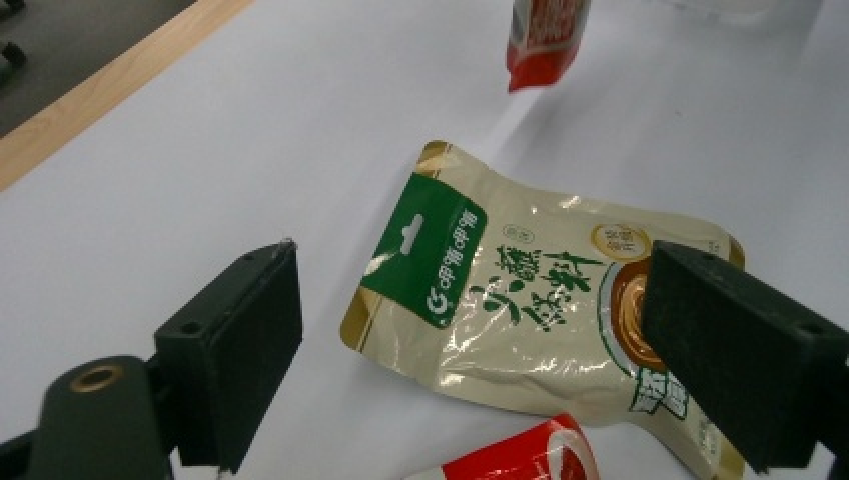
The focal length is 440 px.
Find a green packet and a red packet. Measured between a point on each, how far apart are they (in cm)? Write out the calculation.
Green packet: at (493, 311), depth ≈ 21.2 cm
Red packet: at (547, 29), depth ≈ 20.6 cm
Difference in the image plane ≈ 13.8 cm
Depth difference = 21.2 - 20.6 = 0.6 cm
Total distance = sqrt(difference in the image plane^2 + depth difference^2) = sqrt(13.8^2 + 0.6^2) = 13.8 cm
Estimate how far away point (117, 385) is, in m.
0.061
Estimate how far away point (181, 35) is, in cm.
39.5
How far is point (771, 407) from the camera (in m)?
0.066
